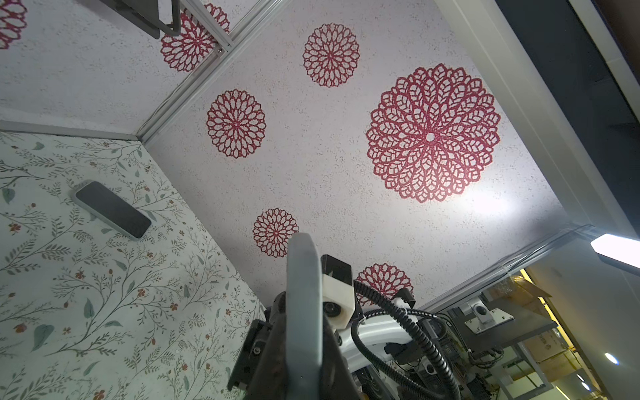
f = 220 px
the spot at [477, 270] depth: 29.6 in
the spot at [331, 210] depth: 30.2 in
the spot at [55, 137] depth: 19.5 in
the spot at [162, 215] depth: 24.6 in
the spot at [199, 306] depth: 21.8 in
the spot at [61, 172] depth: 18.3 in
